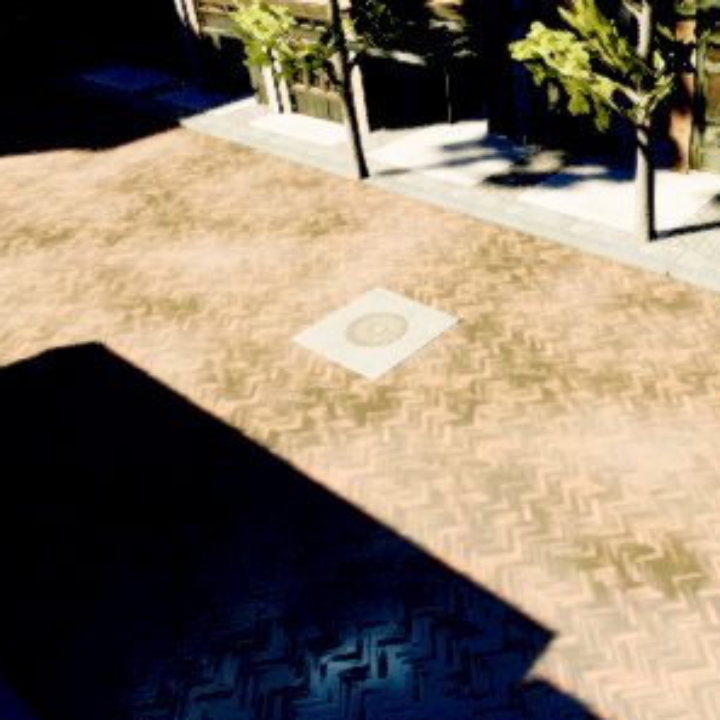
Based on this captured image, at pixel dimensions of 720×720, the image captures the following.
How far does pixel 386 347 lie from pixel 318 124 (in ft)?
38.2

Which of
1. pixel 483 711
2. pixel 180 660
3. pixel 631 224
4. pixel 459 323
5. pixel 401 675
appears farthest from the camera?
pixel 631 224

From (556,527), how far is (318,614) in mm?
2895

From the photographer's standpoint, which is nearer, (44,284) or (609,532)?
(609,532)

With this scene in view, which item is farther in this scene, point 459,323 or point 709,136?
point 709,136

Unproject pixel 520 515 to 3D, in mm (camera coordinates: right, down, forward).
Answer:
(2035, 1909, 9755)

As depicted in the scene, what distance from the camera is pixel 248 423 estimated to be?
12.2m

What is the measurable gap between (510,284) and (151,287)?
274 inches

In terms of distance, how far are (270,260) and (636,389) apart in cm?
816

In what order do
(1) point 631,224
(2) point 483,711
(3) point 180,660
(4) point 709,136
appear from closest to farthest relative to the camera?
(2) point 483,711
(3) point 180,660
(1) point 631,224
(4) point 709,136

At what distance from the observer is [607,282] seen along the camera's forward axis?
13744 millimetres

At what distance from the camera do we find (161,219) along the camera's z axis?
18.7 metres

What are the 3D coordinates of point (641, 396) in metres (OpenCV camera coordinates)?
(4.18, 0.54, 11.09)

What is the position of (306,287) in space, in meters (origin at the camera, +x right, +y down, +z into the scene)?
(-0.92, -1.44, 15.21)

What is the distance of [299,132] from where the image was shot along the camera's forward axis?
875 inches

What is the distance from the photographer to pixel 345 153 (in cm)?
2040

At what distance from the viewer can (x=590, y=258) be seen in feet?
47.7

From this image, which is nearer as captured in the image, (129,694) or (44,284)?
(129,694)

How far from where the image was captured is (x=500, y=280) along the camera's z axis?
47.2 ft

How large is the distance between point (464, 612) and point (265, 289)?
8245 mm

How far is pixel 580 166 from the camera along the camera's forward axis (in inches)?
704

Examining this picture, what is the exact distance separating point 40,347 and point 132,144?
10.5 m

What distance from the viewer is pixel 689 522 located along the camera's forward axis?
9.13 metres
